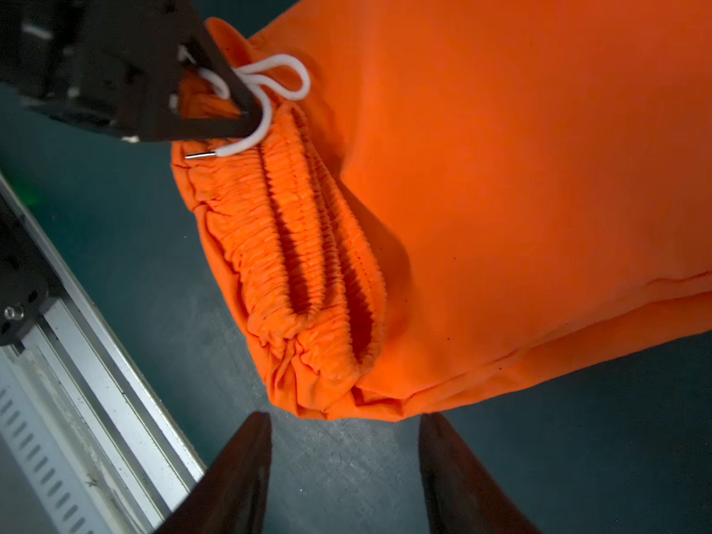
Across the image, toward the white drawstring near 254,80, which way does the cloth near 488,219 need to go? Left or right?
Left
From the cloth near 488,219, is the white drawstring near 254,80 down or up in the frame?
Up
